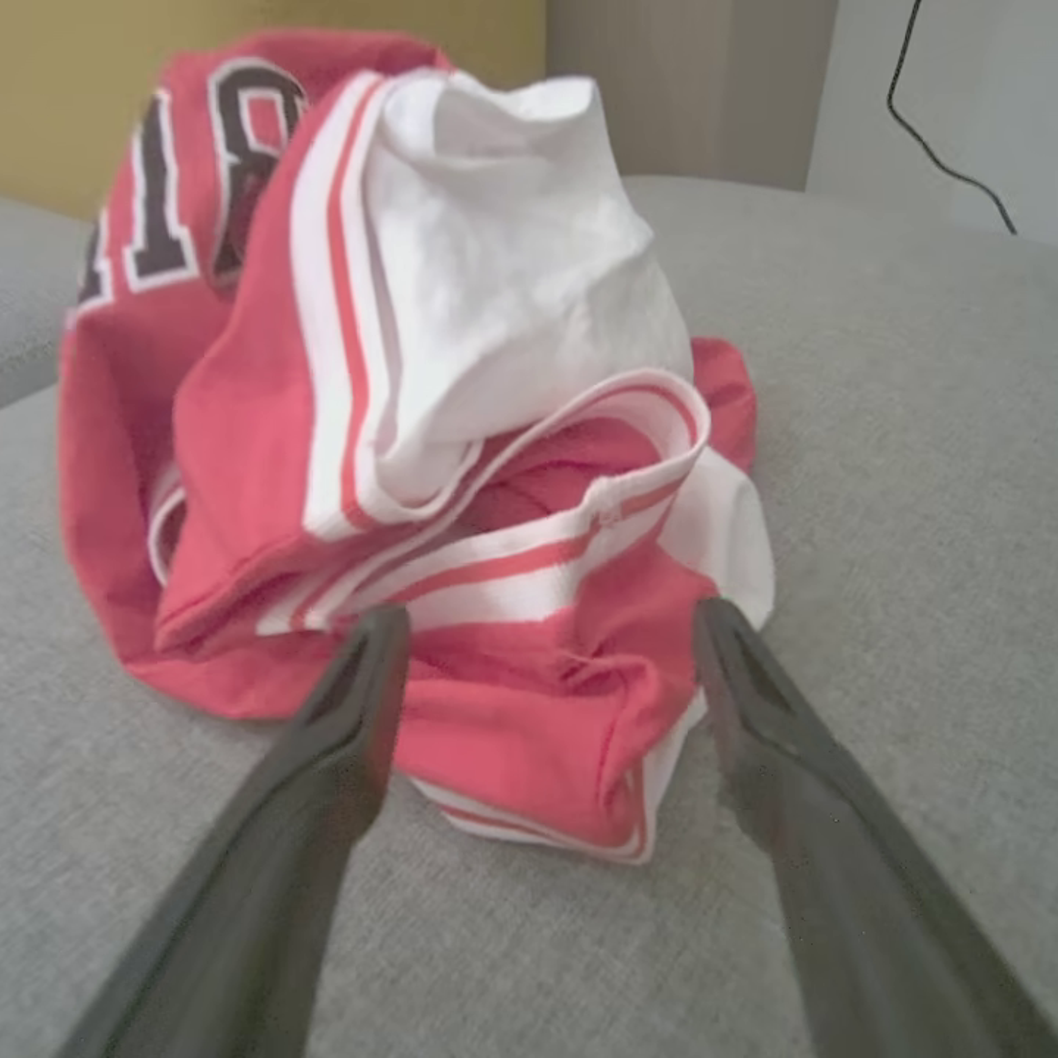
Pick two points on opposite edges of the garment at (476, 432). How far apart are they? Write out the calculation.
Physical span ≈ 16.1 cm
Edge pixels: (89, 254), (771, 568)
Apparent span = √((771 − 89)² + (568 − 254)²) = 751 px
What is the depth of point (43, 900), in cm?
13.3
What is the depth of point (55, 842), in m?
0.142
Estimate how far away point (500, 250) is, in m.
0.157
